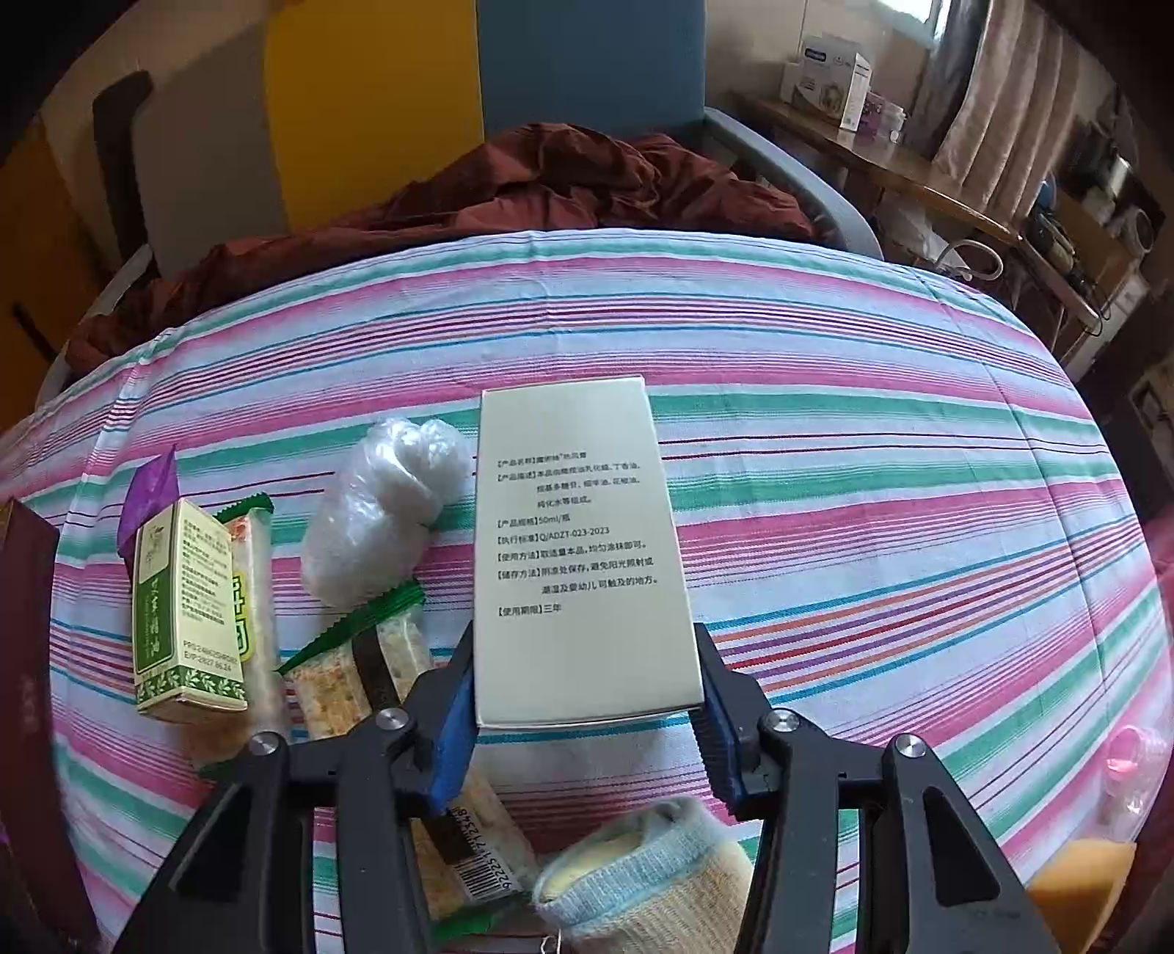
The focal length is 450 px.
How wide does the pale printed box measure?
0.049 m
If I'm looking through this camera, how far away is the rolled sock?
0.078 m
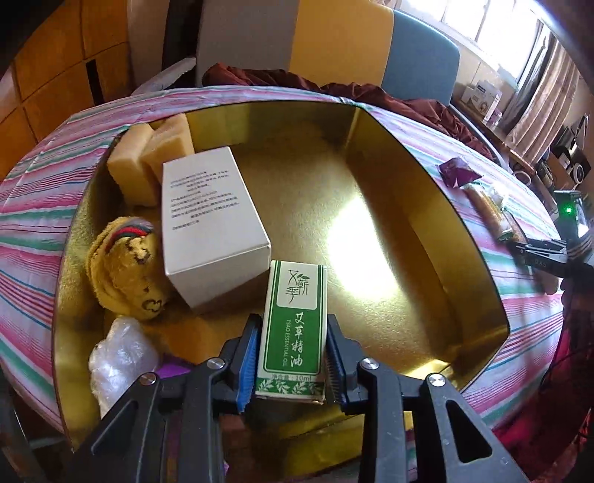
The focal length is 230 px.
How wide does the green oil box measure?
0.028 m
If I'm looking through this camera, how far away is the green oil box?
0.097 m
